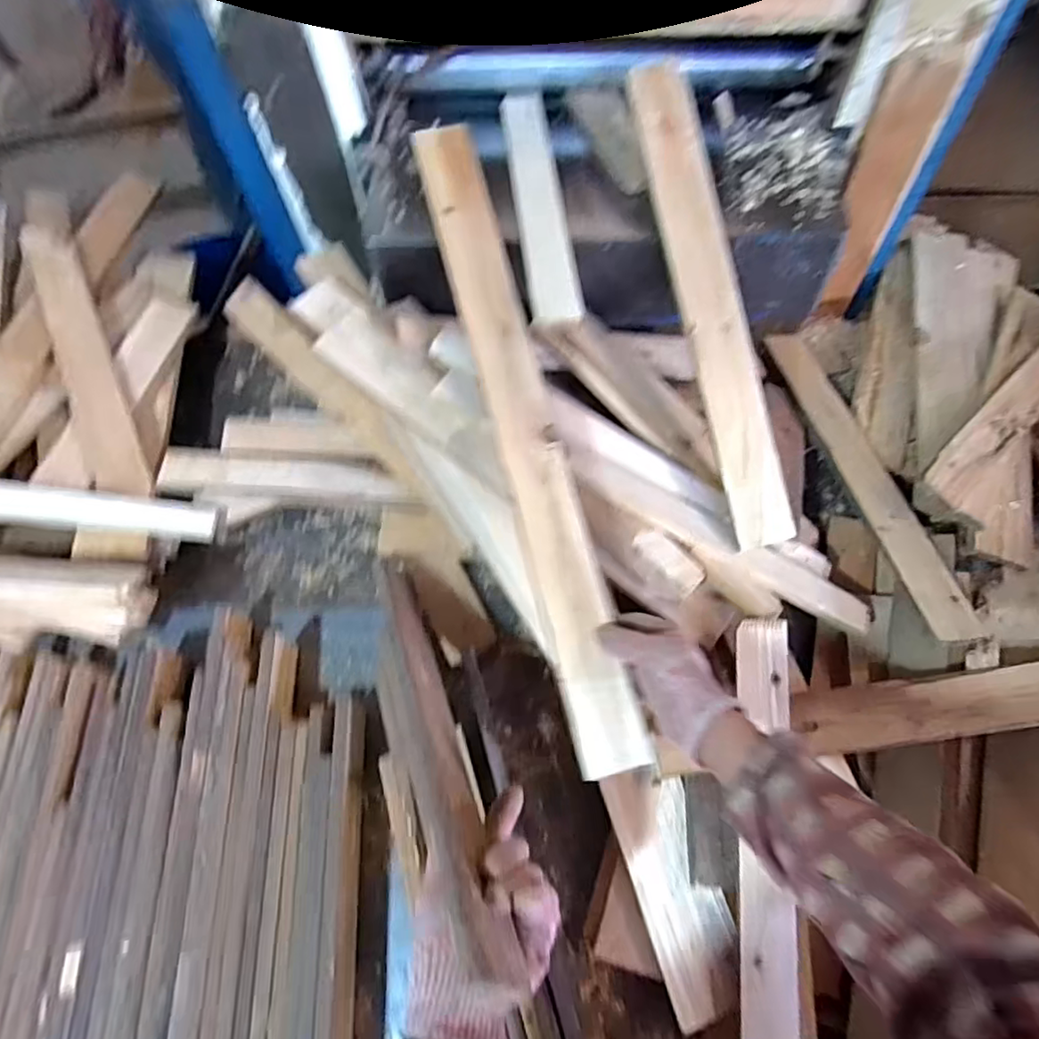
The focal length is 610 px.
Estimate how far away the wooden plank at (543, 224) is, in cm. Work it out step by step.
Opposite edges: (515, 94), (562, 324)
True size ≈ 25.6 cm
Size in pixels = √((562 − 515)² + (324 − 94)²) = 235 px
Depth = focal length × true size ÷ size in pixels = 610 × 25.6 ÷ 235 = 66.5 cm
